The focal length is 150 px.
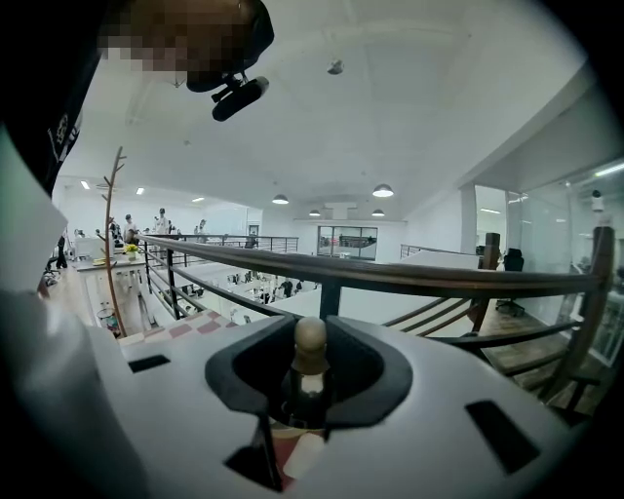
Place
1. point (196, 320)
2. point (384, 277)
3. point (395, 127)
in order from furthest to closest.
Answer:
point (395, 127), point (196, 320), point (384, 277)

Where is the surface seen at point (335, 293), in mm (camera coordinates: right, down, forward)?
(68, 144, 433)

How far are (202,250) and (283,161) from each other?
13.853 ft

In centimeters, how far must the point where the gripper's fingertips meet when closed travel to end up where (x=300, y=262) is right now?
35.1

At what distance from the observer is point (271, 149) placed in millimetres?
3477

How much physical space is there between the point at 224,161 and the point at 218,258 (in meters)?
4.274

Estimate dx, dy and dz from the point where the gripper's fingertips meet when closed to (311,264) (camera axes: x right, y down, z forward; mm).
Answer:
(1, 2, 336)

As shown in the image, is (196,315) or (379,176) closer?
(196,315)

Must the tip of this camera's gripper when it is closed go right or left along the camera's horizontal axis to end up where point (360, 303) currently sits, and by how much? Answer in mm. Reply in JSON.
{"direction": "right", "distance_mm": 585}

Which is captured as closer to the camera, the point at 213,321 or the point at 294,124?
the point at 213,321

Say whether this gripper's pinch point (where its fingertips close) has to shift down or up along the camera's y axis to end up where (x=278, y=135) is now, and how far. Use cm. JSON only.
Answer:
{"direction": "up", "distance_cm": 271.8}

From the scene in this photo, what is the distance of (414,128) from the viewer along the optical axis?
7.197 ft

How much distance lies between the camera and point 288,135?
119.29 inches

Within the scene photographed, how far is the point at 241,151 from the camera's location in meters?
3.363

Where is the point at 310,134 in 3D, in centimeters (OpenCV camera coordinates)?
(-7.0, -264.1, 299.5)

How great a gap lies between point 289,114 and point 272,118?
37.7 centimetres

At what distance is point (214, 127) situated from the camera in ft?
7.791

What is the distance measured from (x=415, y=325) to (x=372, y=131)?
3690 mm

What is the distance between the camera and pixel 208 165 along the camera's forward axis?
3.286m

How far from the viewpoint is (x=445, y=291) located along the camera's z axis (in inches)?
12.03

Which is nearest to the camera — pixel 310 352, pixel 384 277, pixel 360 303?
pixel 310 352

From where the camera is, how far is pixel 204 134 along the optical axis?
8.187 feet

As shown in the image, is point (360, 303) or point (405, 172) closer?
point (360, 303)

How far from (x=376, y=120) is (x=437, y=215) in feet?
8.577

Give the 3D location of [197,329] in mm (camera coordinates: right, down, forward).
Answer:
(-426, 307, 414)

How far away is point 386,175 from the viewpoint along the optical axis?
410.3cm

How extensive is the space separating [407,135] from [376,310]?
11.727ft
